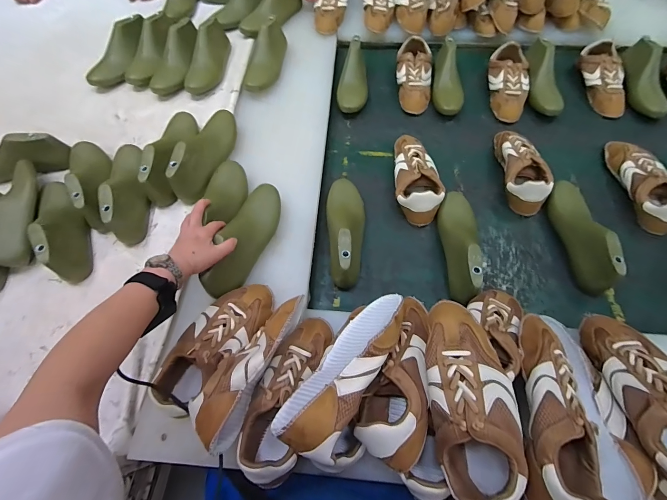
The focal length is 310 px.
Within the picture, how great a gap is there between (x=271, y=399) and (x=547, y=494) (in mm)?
344

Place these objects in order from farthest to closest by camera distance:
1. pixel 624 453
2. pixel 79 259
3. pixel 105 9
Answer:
pixel 105 9
pixel 79 259
pixel 624 453

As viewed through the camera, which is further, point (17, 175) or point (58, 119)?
point (58, 119)

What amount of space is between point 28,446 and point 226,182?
49.0 cm

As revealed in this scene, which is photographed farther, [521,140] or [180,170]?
[521,140]

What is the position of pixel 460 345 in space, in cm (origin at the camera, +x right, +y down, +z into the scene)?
(16.6, 12.5, 40.1)

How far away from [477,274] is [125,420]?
61.6cm

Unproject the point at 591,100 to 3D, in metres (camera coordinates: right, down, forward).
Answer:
(0.685, -0.397, 0.818)

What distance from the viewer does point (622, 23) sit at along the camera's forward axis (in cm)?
92.6

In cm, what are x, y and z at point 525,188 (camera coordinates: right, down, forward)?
(39.3, -12.5, 62.8)

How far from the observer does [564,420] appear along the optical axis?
1.191 ft

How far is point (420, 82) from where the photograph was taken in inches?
32.46

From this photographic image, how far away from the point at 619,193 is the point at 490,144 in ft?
0.962

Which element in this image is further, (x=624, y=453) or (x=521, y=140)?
(x=521, y=140)

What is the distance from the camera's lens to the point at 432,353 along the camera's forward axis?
15.76 inches

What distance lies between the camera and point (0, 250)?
567 mm

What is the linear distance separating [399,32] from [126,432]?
1.161 metres

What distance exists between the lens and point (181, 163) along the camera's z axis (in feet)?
2.020

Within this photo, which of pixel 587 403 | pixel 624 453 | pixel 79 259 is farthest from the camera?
pixel 79 259

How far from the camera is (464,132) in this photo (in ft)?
2.580

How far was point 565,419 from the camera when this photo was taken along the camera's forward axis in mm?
364

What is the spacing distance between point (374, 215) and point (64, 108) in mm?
844

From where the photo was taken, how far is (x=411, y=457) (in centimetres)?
38.0
